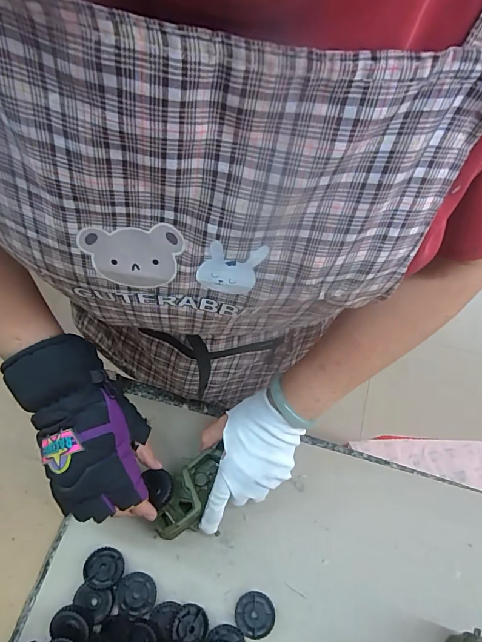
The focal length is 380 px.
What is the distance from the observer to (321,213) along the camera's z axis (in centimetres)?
18.6

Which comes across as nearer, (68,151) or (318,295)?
(68,151)

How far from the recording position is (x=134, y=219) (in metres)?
0.188

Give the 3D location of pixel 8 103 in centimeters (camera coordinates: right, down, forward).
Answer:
(-8.8, -8.0, 14.9)

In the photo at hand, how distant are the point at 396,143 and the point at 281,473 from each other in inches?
13.31

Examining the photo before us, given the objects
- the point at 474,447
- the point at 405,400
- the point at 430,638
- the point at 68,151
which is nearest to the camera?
the point at 68,151

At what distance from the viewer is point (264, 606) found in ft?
1.310

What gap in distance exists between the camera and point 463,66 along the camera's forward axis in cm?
15.1

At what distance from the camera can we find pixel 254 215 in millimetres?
179

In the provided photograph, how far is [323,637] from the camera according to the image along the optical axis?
0.393 m

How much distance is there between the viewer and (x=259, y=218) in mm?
179

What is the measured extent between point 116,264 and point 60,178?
0.160 ft

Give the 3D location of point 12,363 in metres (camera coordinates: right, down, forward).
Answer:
(-0.211, 0.040, 0.338)

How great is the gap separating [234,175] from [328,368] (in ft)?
0.764

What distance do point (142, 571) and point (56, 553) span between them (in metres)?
0.105

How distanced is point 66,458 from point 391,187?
330 mm

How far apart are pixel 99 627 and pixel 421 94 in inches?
20.48

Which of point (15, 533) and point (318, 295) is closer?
point (318, 295)

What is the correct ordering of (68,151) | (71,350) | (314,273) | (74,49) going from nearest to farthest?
(74,49), (68,151), (314,273), (71,350)

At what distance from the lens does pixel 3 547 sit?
1.349 feet

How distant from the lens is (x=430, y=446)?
763 mm

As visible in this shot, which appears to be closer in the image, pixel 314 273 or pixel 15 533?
pixel 314 273

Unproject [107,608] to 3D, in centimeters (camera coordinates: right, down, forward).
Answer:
(-14.9, 32.1, 38.4)
